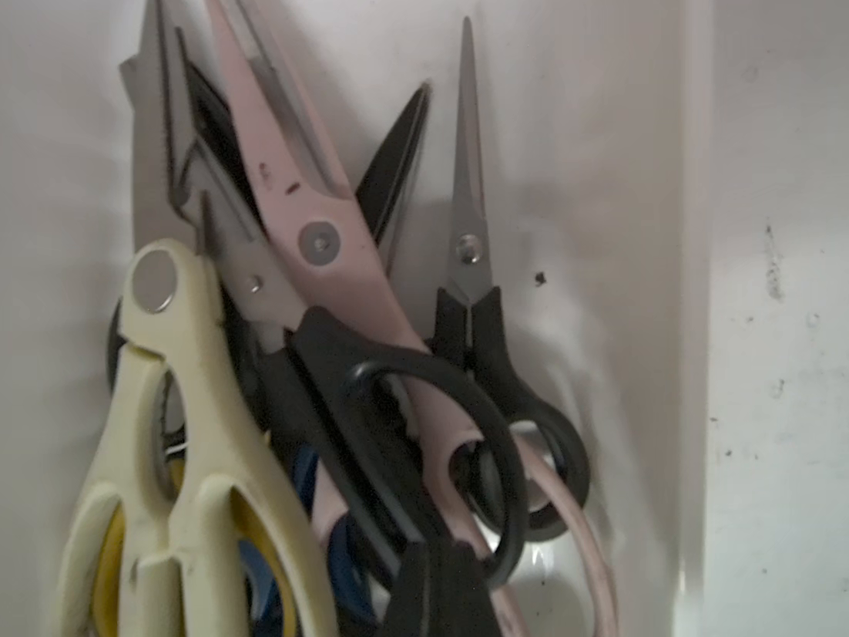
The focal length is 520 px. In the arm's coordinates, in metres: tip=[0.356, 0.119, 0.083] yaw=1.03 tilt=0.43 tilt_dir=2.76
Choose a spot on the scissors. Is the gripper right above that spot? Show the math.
Scissors: pixel (182, 556)
Going straight down, the gripper lands at: (430, 569)
Error right in the image ≈ -0.060 m
Error up in the image ≈ -0.013 m (as if seen from straight overhead; perspective puts the point's pixel above the landing spot)
Image right, in the arm's axes = (cos(yaw), sin(yaw)) = (cos(1.03), sin(1.03)) = (0.515, 0.857)
Image up, in the arm's axes = (-sin(yaw), cos(yaw)) = (-0.857, 0.515)
Move = error right × image right + error up × image up = -0.060 × (0.515, 0.857) + (-0.013) × (-0.857, 0.515) = (-0.020, -0.058) m
Target = tip + move = (0.356, 0.119) + (-0.020, -0.058) = (0.336, 0.061) m
Length of the move = √((-0.020)² + (-0.058)²) = 0.061 m
Lined up (within 0.02 m)? 0.061 ≥ 0.02, so no
